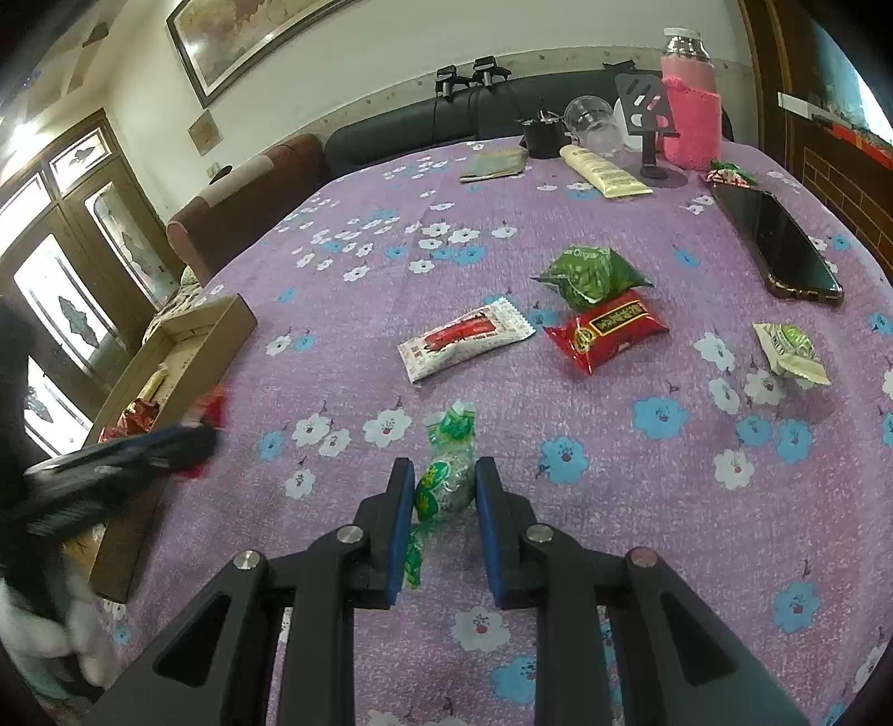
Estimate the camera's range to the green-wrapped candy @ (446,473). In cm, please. ~11.2 centimeters
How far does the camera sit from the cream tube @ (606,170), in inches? ~10.7 inches
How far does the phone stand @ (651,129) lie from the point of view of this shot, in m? ~0.240 meters
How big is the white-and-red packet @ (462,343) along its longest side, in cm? ~7.3 centimeters
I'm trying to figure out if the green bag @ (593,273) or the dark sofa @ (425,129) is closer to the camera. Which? the green bag
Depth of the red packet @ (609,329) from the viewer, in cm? ~14.7 centimeters
